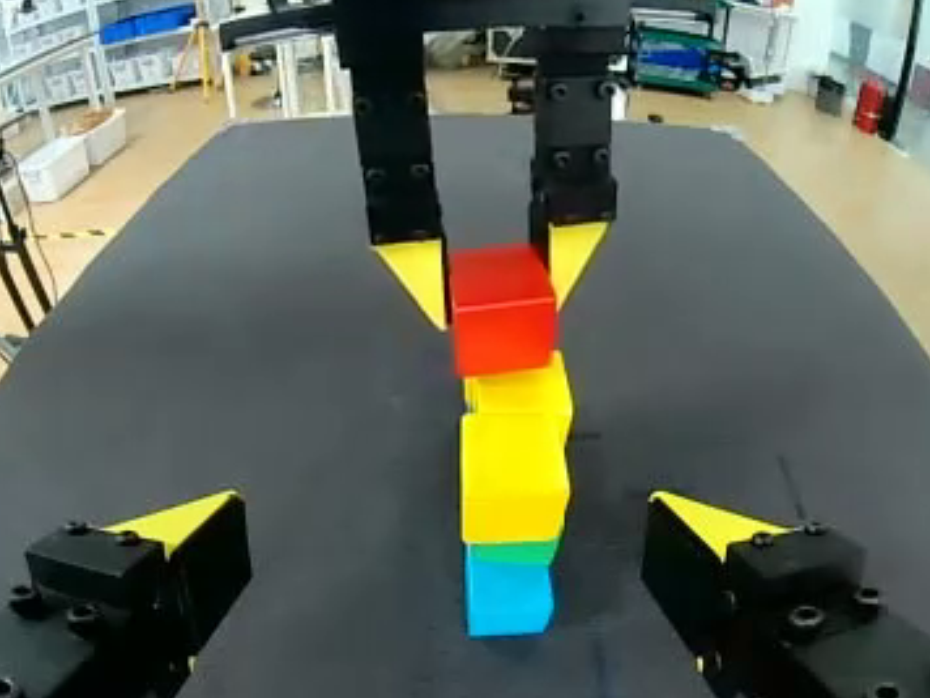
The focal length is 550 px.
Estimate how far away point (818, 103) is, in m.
3.64
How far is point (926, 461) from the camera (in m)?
0.23
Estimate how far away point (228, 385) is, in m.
0.29
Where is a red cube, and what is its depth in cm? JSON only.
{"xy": [505, 320], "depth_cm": 16.8}
